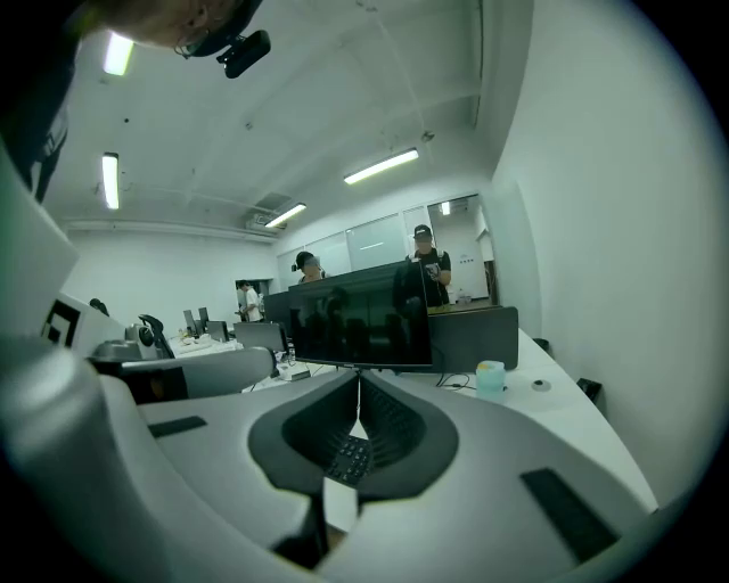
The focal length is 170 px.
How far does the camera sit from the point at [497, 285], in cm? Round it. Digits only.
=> 247
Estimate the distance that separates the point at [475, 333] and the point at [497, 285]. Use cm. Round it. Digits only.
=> 268
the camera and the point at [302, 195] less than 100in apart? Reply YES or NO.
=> NO
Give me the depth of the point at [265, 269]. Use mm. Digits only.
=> 4668
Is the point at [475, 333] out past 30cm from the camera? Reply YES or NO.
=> YES
